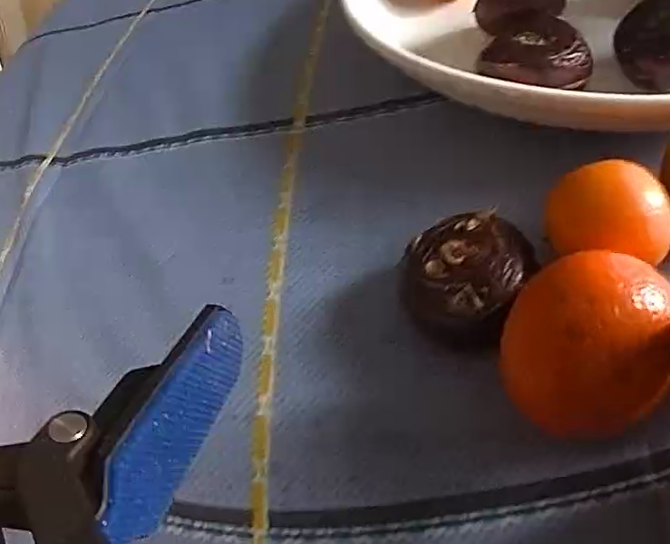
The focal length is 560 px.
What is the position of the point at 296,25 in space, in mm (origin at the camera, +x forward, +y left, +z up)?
(299, 26, 139)

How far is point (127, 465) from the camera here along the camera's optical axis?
0.08m

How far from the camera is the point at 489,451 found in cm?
13.8

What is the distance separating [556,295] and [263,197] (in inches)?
5.30

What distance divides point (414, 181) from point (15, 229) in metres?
0.21

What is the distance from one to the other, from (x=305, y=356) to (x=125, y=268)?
0.09 metres

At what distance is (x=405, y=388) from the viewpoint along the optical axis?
0.16 m

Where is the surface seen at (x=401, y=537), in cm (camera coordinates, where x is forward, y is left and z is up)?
(13.1, -1.3, -6.9)

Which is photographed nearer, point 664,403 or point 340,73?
point 664,403

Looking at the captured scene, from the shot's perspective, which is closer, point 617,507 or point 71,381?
point 617,507

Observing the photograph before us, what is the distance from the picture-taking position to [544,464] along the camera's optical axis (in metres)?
0.13

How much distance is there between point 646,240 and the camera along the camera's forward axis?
4.97 inches

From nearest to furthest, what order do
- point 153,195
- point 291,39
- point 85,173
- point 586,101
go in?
point 586,101
point 153,195
point 85,173
point 291,39

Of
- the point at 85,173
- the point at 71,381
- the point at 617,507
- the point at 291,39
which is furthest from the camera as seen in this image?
the point at 291,39

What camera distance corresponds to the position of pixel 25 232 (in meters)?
0.25

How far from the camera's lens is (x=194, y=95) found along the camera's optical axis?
28.2 cm

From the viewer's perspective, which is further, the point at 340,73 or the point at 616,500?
the point at 340,73

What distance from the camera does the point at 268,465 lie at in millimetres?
154

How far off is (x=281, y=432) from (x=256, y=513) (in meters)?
0.03

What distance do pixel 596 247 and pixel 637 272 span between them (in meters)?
0.02

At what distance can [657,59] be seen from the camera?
16.1 centimetres

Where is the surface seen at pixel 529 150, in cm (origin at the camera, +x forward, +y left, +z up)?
(19.2, -7.1, 4.4)

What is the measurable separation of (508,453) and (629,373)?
0.139 feet
